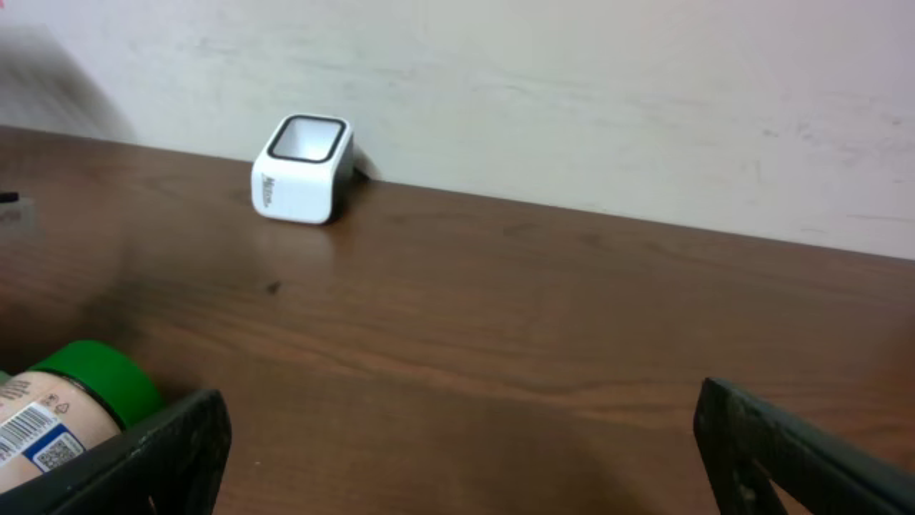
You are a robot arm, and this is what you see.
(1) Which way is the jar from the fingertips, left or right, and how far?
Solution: left 7 inches
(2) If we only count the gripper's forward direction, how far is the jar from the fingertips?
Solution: 4 inches
